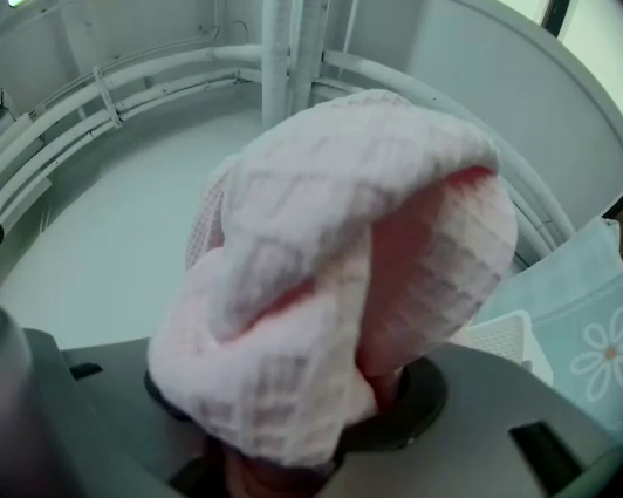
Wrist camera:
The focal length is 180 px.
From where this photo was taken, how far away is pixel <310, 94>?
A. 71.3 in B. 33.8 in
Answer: B
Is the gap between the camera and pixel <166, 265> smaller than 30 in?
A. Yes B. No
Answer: A
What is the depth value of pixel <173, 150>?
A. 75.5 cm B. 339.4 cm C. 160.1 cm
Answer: A
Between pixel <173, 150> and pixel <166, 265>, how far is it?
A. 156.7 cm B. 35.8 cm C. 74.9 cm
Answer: C
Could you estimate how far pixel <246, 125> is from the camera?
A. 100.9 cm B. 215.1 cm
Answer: A
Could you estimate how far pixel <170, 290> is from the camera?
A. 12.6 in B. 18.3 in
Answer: B
